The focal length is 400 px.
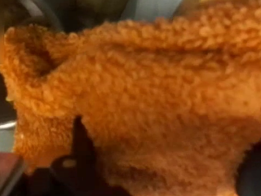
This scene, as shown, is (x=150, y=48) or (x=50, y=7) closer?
(x=150, y=48)

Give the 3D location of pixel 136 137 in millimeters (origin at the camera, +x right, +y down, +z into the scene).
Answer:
(2, 12, 126)

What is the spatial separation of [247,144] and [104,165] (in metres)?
0.046

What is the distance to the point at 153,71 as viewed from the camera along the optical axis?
0.117m

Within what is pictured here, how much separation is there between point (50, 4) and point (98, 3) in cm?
4.4

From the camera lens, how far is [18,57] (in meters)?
0.132

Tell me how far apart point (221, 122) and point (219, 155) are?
0.012 m

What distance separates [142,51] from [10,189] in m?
0.055

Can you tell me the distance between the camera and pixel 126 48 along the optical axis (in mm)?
123

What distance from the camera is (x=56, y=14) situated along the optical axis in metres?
0.168

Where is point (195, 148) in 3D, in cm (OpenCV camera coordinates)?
(2.0, 1.6, 12.6)

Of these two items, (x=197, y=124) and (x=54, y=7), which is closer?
(x=197, y=124)

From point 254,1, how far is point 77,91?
5.8 centimetres

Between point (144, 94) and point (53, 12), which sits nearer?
point (144, 94)

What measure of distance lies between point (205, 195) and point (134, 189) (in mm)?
23

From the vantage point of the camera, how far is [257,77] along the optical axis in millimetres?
115

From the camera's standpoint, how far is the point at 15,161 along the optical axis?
117mm

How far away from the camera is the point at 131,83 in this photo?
0.120 m

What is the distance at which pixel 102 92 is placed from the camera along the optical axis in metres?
0.123

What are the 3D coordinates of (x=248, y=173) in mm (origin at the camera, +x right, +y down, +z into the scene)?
(36, 23, 127)

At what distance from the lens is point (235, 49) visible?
11.6 cm
